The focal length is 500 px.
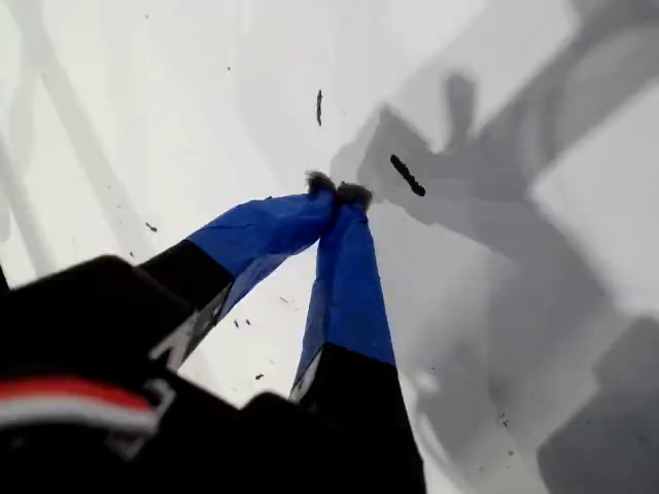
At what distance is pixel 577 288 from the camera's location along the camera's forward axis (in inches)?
5.64

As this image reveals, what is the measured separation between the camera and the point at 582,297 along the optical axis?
0.143m
